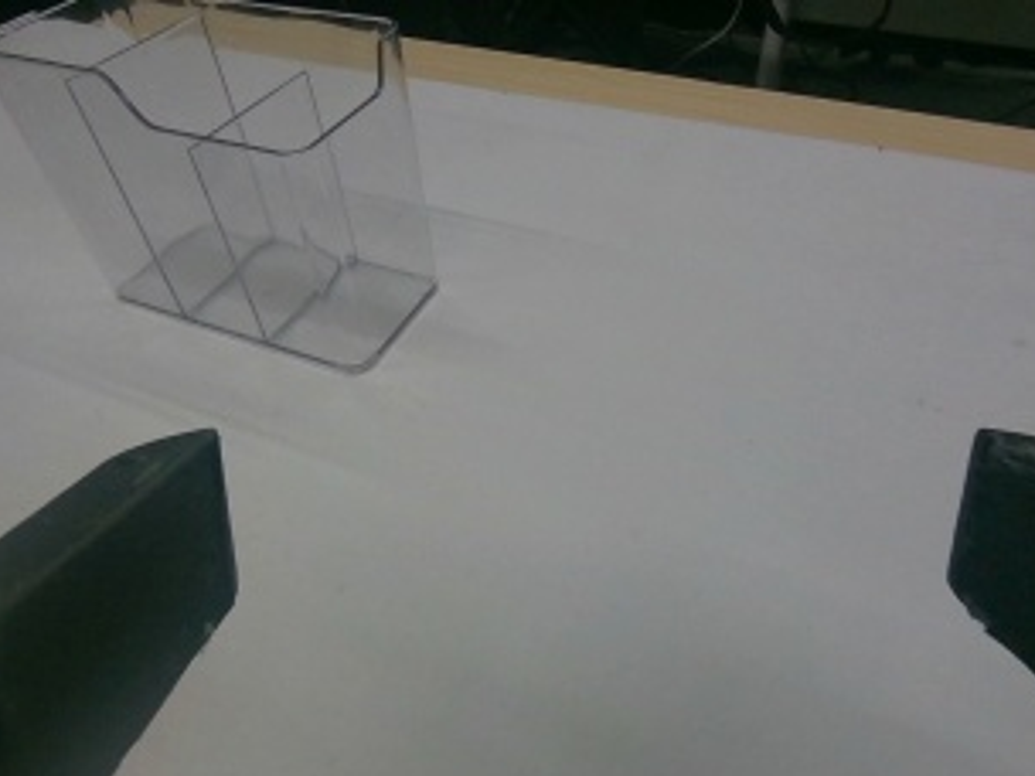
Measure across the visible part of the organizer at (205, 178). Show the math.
True span: about 13.2 cm
Edge pixels: (48, 179), (419, 190)
Apparent span = sqrt((419 - 48)^2 + (190 - 179)^2) = 371 px
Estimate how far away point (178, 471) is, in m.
0.08
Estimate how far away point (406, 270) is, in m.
0.27
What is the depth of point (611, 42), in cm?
169.7
